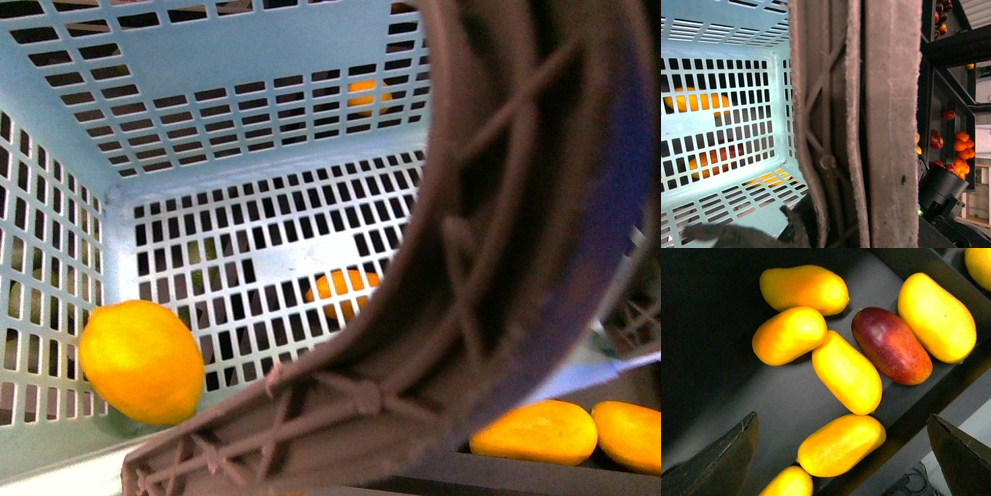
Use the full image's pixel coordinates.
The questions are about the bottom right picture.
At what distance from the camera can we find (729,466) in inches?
2.93

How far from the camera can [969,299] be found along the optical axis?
0.225 meters

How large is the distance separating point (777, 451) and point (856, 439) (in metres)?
0.126

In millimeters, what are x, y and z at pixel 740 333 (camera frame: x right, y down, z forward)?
(-129, -63, 308)

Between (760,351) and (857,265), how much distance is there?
185mm

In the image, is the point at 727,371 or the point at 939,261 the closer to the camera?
the point at 939,261

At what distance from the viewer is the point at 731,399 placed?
308mm

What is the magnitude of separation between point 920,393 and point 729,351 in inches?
11.18

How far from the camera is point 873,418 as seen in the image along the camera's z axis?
26.0 centimetres

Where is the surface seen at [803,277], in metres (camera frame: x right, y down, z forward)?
(-0.027, -0.116, 0.244)

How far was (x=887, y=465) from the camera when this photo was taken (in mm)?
214

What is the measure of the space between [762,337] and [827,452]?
15.9cm

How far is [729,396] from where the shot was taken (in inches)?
12.14

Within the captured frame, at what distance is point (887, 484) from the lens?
0.215 m

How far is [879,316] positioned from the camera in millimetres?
236

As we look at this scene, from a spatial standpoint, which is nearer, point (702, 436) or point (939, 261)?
point (939, 261)
